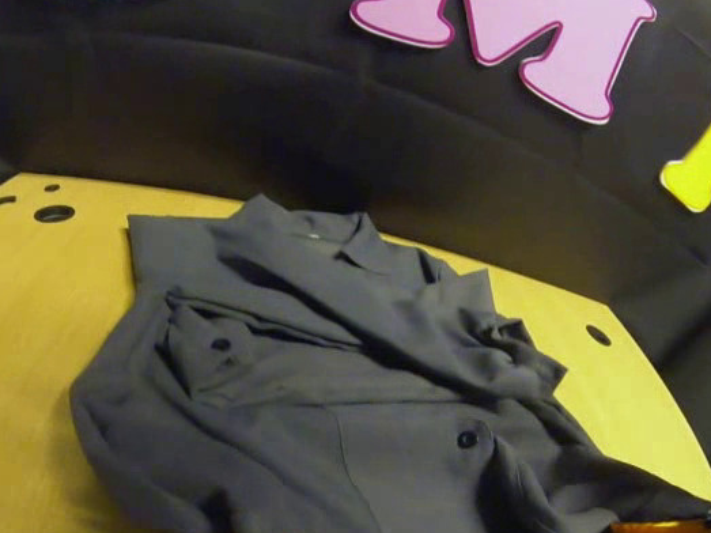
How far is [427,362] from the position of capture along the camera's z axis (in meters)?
0.365

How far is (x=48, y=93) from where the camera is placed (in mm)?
434

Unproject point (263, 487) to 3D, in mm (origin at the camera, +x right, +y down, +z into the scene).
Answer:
(-52, 150, 226)

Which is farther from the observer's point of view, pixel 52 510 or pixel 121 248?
pixel 121 248

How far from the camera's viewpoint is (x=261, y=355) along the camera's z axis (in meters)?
0.336

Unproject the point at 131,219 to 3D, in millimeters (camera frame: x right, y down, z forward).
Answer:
(-250, -71, 452)

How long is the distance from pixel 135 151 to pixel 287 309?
366 mm

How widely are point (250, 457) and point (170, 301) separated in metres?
0.173

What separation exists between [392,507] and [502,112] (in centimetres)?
50.9

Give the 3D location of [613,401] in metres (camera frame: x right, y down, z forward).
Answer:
(0.366, 0.178, 0.498)

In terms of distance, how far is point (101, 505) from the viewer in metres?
0.186

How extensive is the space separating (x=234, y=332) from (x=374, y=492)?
181 millimetres

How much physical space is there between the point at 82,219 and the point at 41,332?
235 millimetres

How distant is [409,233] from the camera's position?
0.679 meters

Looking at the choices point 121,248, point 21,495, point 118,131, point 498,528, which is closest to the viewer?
point 21,495

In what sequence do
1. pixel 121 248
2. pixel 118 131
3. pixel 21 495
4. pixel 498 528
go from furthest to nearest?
pixel 118 131, pixel 121 248, pixel 498 528, pixel 21 495

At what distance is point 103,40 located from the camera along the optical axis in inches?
15.64

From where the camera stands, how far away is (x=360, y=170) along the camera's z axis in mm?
585

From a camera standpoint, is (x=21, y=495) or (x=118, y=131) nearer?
(x=21, y=495)

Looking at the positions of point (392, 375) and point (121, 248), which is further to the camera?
point (121, 248)

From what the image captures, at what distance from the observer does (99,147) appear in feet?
1.718

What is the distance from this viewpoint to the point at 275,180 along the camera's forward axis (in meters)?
0.593

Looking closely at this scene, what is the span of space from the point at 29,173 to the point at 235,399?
57.2cm
